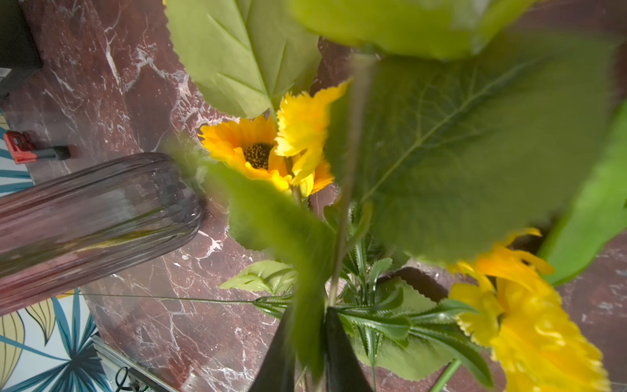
Query: In the actual world, the spot at column 456, row 362 is how far from the spot at column 141, row 292 (centimetres)?
Result: 47.9 centimeters
Query: In the actual world, the spot at column 174, row 314 is how far from the spot at column 182, row 122 (centimetres)?
Result: 30.6 centimeters
Query: In the actual world, the spot at column 254, row 269 is how far from the spot at column 422, row 295 (centimetres)?
Result: 13.3 centimeters
Query: depth from camera for the spot at column 254, row 269
Use centimetres.
Result: 18.5 centimeters
Query: Can you tell how far the spot at column 234, row 352 is from the camera (centimetres)?
Result: 31.4 centimeters
